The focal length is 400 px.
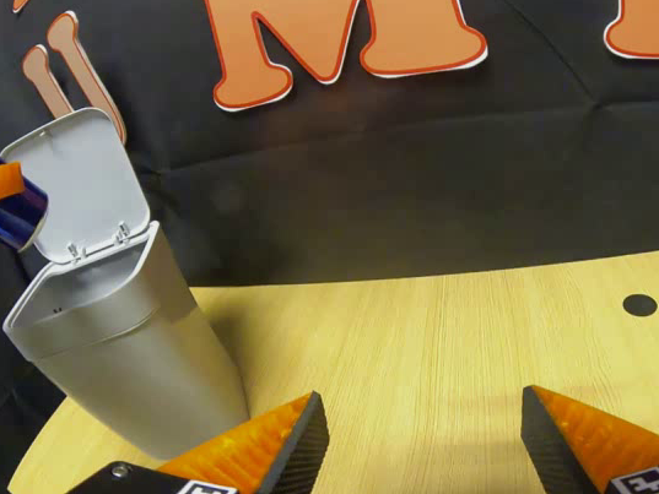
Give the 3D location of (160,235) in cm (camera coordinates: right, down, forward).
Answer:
(-20.6, -1.3, 44.6)

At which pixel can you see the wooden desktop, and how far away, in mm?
(455, 342), 508 mm

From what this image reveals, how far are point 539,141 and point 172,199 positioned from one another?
1.916 feet

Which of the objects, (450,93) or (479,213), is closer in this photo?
(450,93)

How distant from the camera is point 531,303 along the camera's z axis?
52.1 centimetres

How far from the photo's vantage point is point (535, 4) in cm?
31.7

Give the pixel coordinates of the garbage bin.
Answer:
(118, 336)

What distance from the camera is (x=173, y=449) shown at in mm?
431

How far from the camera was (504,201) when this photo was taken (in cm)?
50.2

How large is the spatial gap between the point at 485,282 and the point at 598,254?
196mm

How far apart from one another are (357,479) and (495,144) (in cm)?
49.1

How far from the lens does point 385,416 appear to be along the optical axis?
0.44 meters

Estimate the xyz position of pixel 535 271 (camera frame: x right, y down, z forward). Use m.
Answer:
(0.331, 0.049, 0.574)

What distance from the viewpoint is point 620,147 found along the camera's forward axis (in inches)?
15.63

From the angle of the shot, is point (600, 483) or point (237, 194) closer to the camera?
point (600, 483)

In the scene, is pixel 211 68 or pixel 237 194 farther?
pixel 237 194

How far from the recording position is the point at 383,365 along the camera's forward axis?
51.5cm

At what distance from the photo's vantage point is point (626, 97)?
0.35 m

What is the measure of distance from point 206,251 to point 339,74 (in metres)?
0.44
